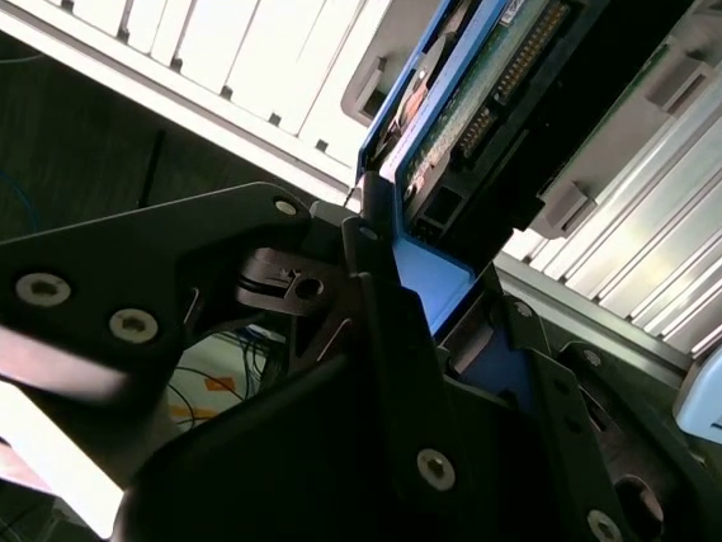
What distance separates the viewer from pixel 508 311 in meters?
0.121

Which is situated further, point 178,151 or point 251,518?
point 178,151

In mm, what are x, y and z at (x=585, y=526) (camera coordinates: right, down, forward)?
(31, 35, 68)

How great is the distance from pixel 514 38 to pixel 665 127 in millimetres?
319

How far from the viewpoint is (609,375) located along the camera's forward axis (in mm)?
113

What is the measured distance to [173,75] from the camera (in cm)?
36.9

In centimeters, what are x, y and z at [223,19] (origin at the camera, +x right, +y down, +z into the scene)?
(-9.5, -17.4, 34.6)

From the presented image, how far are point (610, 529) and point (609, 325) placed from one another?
1.423 feet

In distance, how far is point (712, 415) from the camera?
45.2cm

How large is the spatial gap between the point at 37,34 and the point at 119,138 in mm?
989

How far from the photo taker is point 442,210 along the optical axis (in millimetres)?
125

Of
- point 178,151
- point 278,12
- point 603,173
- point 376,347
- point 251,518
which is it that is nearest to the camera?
point 251,518

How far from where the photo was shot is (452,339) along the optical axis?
0.437ft

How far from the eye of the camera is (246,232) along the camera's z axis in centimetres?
9.8

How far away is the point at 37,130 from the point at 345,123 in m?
1.223

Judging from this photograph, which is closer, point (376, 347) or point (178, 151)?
point (376, 347)

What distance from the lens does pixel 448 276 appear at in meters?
0.130
